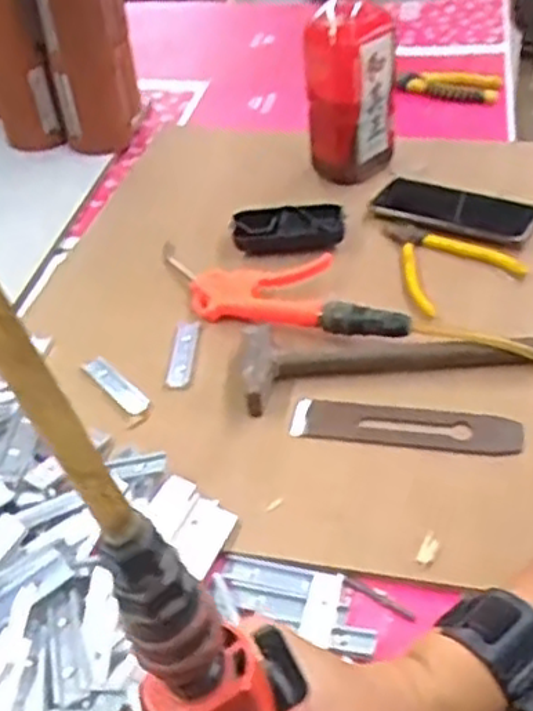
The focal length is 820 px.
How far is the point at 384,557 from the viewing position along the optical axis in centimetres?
52.7

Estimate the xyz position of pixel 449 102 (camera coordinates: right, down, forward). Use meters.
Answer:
(0.221, -0.305, 0.974)

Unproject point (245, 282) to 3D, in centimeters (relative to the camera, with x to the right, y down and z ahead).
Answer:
(-1.9, -6.6, 73.5)

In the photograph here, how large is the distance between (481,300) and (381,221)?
12.7 centimetres

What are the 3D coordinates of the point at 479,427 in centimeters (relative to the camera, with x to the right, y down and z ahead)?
(15.8, 5.3, 59.7)

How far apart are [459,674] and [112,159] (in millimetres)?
724

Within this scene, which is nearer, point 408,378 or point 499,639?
point 499,639

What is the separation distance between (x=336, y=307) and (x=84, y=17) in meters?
0.437

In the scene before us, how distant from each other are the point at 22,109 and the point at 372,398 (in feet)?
1.801

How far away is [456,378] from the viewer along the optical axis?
636mm

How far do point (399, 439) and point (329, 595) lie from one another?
5.31 inches

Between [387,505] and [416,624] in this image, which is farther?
[387,505]

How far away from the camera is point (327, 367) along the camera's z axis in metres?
0.648

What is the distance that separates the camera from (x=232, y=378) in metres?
0.662

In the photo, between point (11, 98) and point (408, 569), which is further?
point (11, 98)

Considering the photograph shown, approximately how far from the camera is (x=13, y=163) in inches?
37.02

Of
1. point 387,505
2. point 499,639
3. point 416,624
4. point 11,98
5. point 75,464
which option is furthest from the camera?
point 11,98

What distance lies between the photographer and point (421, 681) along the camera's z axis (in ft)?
1.131

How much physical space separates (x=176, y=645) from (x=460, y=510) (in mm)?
349

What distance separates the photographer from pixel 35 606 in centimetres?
49.3

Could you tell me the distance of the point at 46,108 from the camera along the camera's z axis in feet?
3.011

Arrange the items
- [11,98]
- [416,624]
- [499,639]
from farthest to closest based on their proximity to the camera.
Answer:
[11,98] > [416,624] > [499,639]

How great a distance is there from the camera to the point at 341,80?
77.5cm
